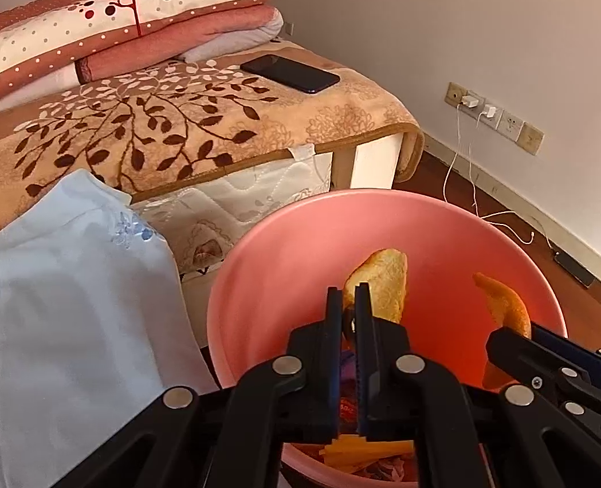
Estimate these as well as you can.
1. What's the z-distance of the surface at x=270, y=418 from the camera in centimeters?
roughly 6.7 centimetres
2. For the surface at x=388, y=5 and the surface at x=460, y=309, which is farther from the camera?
the surface at x=388, y=5
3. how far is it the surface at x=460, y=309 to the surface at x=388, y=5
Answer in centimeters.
roughly 147.9 centimetres
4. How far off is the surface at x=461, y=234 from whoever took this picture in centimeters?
roughly 26.6 centimetres
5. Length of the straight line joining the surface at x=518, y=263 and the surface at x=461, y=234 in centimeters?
roughly 5.5 centimetres
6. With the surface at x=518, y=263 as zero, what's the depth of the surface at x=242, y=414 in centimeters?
roughly -15.9 centimetres
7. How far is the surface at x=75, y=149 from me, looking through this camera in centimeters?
roughly 34.1 centimetres
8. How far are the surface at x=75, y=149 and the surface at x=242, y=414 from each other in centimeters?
roughly 39.7 centimetres
